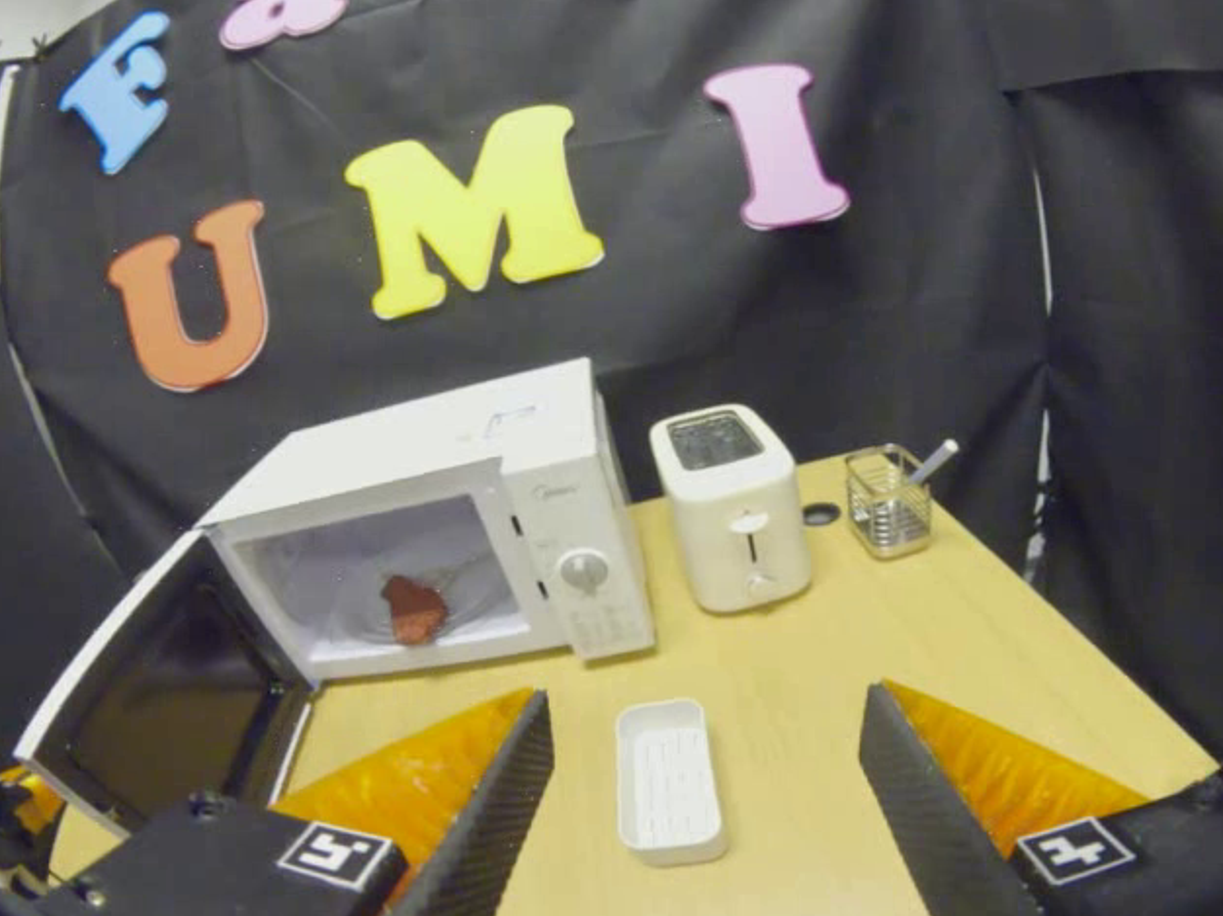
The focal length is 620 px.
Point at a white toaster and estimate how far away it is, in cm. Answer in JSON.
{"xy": [721, 458], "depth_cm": 61.6}
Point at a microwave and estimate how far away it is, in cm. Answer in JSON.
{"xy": [452, 493], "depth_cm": 49.6}
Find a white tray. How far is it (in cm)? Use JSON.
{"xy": [669, 819], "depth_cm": 37.4}
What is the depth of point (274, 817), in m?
0.065
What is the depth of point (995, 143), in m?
0.811
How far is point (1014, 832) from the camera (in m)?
0.072
